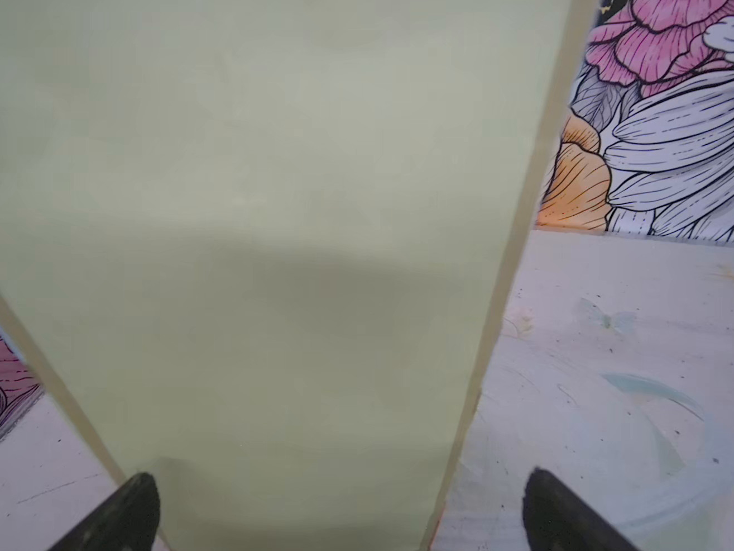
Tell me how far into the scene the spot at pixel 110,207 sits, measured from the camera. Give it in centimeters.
6.4
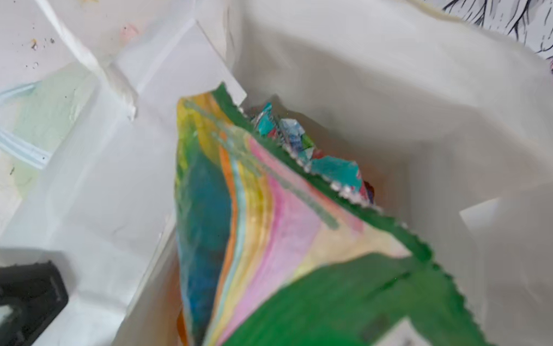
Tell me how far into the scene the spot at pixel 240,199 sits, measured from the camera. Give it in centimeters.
7.9
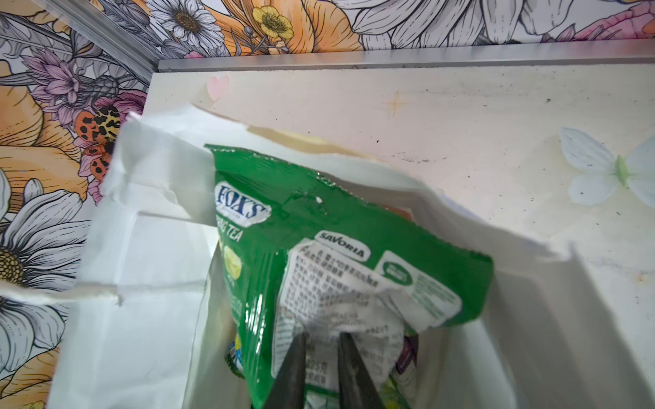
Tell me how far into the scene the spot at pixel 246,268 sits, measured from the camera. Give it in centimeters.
9.5
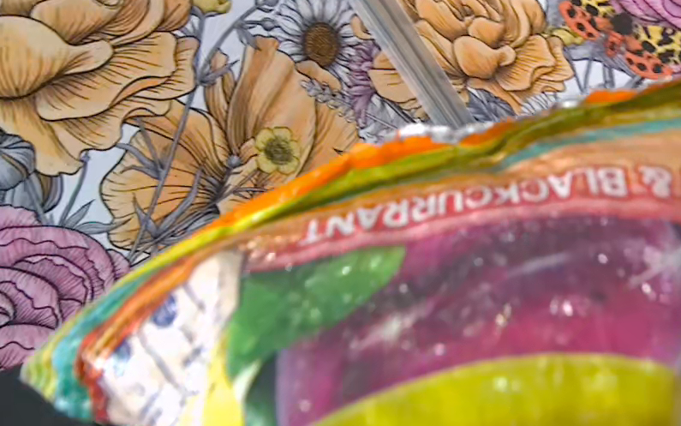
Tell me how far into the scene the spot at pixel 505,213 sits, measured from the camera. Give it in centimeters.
7.4
